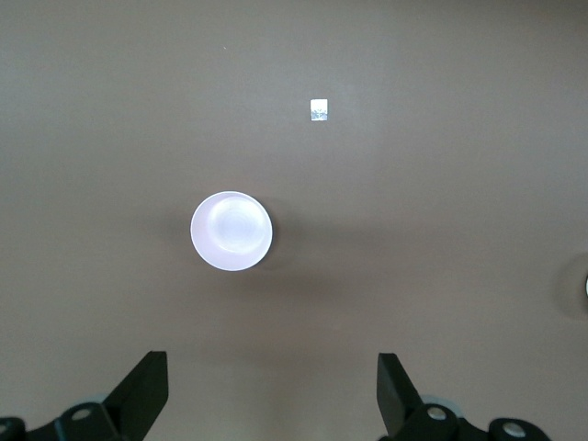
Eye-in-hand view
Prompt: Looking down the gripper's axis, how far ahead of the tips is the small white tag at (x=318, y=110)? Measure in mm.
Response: 387 millimeters

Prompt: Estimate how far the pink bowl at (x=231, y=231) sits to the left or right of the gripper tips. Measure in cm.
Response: 9.4 centimeters left

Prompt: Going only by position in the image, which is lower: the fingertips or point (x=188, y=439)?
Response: point (x=188, y=439)

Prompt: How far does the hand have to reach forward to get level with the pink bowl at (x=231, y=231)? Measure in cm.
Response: 41.0 centimeters

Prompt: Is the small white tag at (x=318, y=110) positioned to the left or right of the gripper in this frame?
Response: right

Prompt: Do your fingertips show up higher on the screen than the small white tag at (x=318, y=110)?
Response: no

